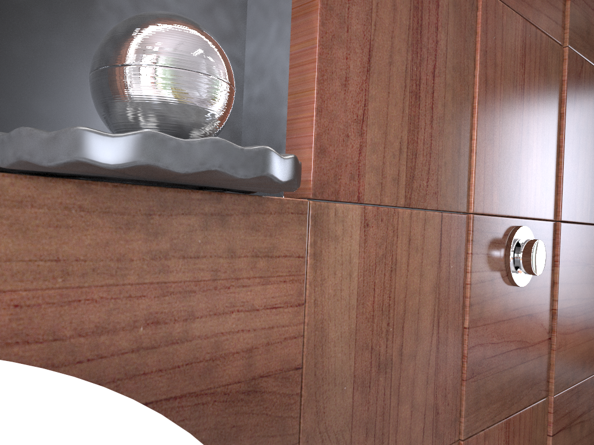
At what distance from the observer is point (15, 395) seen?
0.19 m

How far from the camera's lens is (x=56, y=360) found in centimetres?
34

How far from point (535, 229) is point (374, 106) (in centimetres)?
46

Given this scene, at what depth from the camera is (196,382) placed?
16.4 inches

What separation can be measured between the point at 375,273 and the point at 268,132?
195 mm

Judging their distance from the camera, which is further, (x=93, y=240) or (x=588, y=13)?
(x=588, y=13)

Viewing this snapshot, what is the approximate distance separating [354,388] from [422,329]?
139mm

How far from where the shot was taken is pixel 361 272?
1.83 feet

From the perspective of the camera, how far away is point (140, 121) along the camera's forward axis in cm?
34

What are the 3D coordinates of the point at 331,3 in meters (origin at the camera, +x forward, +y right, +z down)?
(0.51, 0.03, -0.22)

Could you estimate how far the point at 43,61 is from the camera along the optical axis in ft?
1.44

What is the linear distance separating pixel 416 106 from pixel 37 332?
1.56 feet

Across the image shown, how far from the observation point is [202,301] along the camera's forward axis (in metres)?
0.42

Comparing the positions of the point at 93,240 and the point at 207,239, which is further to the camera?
the point at 207,239

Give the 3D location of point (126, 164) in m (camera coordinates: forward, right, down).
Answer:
(0.28, -0.09, -0.03)

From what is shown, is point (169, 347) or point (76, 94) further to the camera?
point (76, 94)

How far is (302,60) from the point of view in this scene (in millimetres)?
516

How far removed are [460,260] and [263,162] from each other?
0.47m

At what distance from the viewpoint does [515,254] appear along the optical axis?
2.61ft

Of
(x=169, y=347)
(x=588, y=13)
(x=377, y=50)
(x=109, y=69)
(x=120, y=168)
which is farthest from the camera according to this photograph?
(x=588, y=13)

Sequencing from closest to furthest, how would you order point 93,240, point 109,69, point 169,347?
point 109,69 < point 93,240 < point 169,347

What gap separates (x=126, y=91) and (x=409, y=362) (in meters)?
0.46

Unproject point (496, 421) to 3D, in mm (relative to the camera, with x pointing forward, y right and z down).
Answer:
(787, 305, 305)
